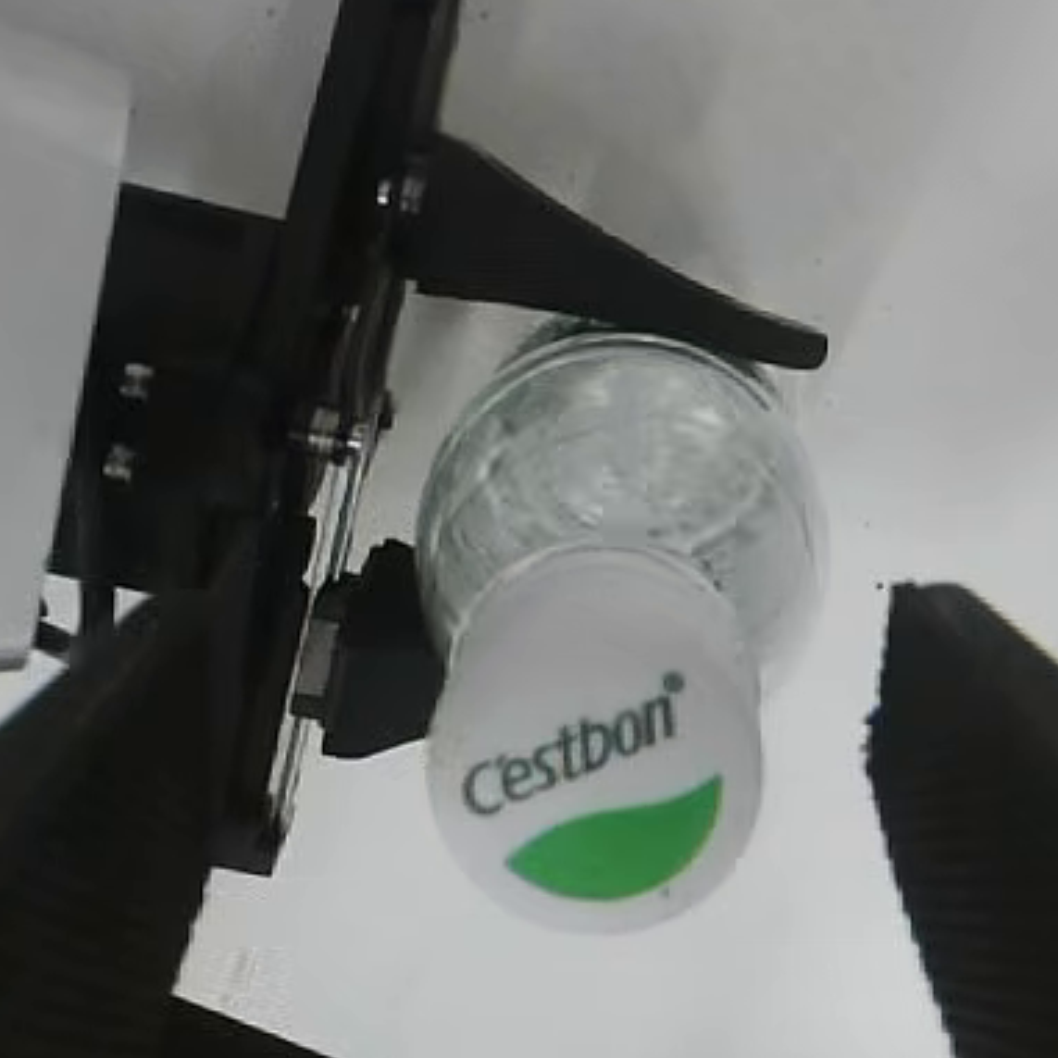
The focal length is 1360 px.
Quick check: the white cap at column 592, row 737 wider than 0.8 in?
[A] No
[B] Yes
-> [B] Yes
